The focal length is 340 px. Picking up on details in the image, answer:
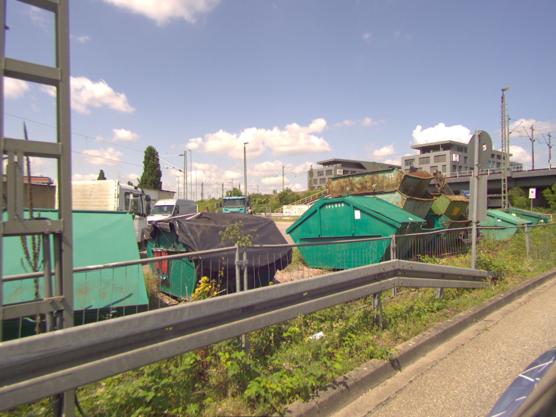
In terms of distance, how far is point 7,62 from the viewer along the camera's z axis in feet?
5.27

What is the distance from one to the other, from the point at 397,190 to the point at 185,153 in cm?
2723

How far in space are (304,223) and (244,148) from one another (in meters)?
35.2

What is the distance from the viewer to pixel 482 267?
7157 millimetres

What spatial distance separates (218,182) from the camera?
218ft

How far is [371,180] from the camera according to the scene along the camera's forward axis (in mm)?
11260

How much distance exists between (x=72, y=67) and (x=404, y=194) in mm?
9929

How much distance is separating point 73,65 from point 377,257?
795cm

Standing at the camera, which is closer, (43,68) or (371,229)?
(43,68)

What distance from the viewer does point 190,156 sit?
70.3 metres

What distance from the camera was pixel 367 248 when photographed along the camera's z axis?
8827 mm

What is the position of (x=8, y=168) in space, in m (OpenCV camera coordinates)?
(-1.33, -0.19, 1.61)

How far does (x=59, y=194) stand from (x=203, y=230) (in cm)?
747

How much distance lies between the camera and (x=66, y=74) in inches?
70.2

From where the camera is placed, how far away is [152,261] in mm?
7308

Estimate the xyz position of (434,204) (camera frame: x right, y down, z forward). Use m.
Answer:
(5.40, -0.13, 12.34)

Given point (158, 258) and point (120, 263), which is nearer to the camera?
point (158, 258)

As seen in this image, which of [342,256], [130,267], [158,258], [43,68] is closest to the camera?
[43,68]

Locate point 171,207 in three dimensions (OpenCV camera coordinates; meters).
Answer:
(-8.80, -0.05, 27.99)

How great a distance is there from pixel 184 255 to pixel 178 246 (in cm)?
19

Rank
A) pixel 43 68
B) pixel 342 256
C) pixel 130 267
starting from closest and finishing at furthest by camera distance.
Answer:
pixel 43 68
pixel 342 256
pixel 130 267

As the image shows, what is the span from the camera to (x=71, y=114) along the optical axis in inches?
71.3

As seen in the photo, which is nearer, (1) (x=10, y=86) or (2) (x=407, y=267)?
(1) (x=10, y=86)
